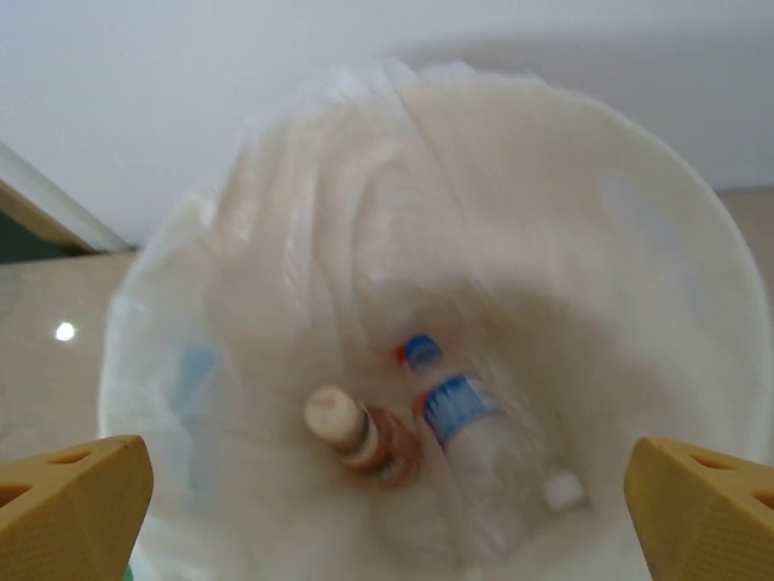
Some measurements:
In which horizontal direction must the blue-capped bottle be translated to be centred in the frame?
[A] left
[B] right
A
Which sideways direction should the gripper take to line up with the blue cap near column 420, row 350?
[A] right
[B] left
A
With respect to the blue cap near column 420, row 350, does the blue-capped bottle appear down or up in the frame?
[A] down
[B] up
A
